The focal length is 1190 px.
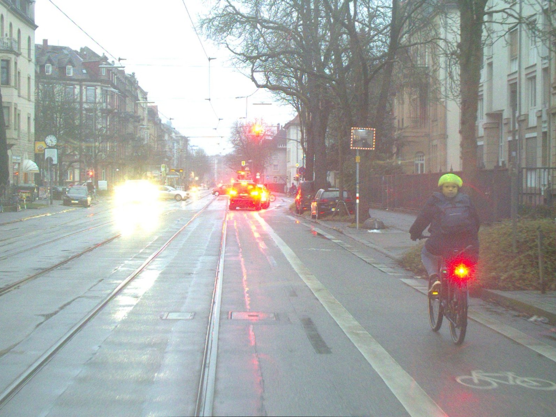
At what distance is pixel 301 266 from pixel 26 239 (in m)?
12.3

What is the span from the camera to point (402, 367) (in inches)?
402

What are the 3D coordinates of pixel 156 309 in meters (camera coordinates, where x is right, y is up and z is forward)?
(-1.46, -1.22, 14.38)

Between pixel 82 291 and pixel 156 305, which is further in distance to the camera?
pixel 82 291

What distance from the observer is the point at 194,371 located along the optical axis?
32.5 feet

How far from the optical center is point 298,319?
13654 millimetres

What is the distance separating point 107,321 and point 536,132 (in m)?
48.3

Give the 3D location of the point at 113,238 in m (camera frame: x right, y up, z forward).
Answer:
(-4.48, -0.81, 32.23)

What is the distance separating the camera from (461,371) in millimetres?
10346

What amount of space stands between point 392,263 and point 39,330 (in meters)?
13.6

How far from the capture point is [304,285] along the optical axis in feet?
60.3

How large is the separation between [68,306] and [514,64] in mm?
51872

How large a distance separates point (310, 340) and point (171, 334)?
1436mm

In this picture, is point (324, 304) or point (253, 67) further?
point (253, 67)

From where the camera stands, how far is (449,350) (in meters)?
11.5

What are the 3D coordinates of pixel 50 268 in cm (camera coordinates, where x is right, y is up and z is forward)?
(-409, -107, 2133)

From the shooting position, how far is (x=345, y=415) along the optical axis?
813cm

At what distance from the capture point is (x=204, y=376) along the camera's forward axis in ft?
31.5

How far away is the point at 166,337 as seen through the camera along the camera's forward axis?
11.9 m

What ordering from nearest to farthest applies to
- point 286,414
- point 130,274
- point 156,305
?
point 286,414 → point 156,305 → point 130,274

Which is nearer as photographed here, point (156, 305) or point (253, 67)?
point (156, 305)

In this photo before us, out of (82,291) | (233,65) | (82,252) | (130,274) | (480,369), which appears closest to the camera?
(480,369)

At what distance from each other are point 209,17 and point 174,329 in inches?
1847
